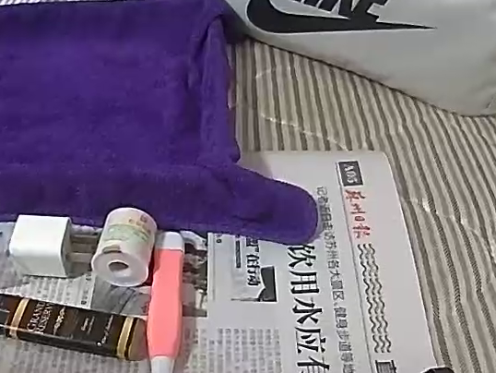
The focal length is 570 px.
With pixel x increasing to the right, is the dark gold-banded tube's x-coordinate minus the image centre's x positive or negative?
negative

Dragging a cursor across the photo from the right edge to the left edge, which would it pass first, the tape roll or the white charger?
the tape roll

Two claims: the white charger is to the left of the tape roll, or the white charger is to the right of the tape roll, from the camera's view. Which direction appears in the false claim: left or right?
right

